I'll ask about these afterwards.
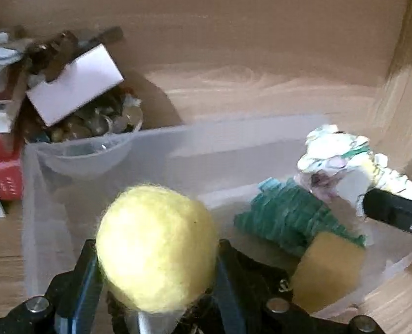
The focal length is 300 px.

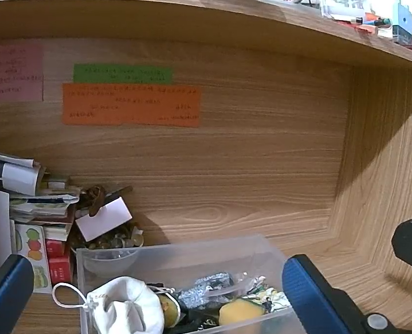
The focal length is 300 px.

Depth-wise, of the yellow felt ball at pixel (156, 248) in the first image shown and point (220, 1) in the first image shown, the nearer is the yellow felt ball at pixel (156, 248) in the first image shown.
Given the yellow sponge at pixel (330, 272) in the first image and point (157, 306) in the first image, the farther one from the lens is the yellow sponge at pixel (330, 272) in the first image.
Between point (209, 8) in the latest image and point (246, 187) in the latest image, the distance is 357 millimeters.
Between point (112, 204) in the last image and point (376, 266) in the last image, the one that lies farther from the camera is point (376, 266) in the last image.
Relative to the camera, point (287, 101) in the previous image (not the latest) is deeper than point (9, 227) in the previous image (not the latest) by 190 millimeters.
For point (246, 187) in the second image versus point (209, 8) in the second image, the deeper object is point (246, 187) in the second image.
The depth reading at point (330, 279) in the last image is 450 millimeters.
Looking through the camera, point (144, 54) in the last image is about 414 millimeters away.
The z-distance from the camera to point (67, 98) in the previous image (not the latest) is 211 millimeters.
